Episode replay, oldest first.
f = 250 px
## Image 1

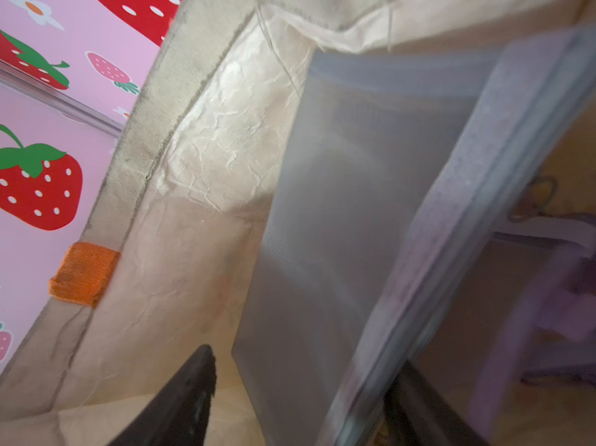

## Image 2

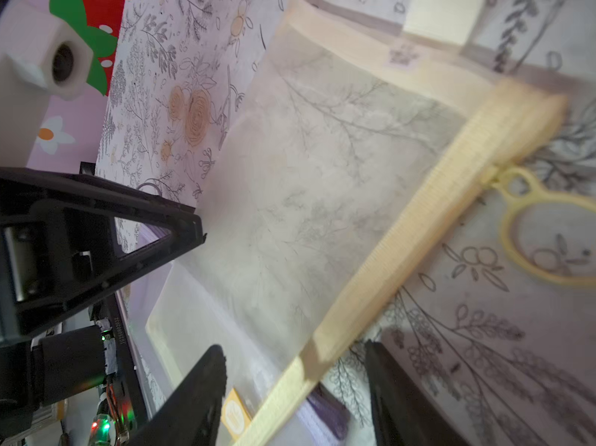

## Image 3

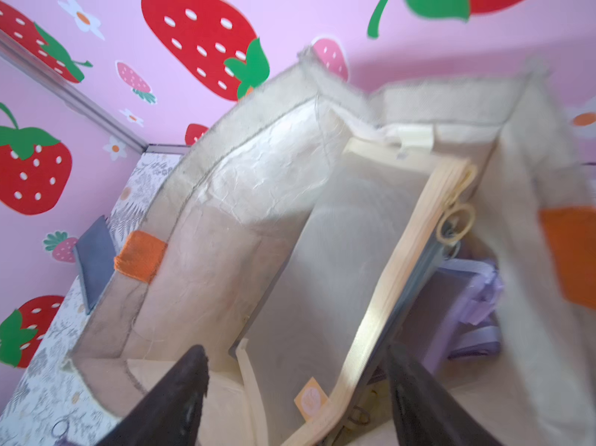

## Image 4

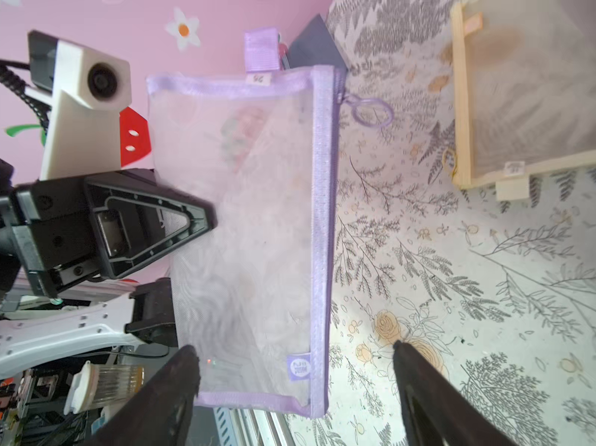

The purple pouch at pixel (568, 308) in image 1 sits 0.114m from the camera.
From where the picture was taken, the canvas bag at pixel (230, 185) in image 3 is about 0.257m away.
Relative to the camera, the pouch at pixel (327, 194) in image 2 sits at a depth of 0.113m.
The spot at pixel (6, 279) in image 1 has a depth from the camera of 0.545m.
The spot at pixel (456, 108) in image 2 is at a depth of 0.081m.
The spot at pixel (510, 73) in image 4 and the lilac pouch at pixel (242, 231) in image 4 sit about 0.303m from each other.
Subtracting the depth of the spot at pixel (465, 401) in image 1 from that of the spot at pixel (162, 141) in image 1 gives 0.056m.
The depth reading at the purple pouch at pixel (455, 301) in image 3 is 0.201m.
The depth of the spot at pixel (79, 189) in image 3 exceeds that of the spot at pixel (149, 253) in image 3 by 0.432m.
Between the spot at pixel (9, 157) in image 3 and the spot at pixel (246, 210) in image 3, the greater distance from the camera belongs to the spot at pixel (9, 157) in image 3.
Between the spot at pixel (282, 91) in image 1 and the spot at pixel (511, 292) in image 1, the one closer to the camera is the spot at pixel (511, 292) in image 1.
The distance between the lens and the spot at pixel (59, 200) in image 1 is 0.601m.
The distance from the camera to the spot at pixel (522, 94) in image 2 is 0.069m.
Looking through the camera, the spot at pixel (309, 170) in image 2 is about 0.120m away.
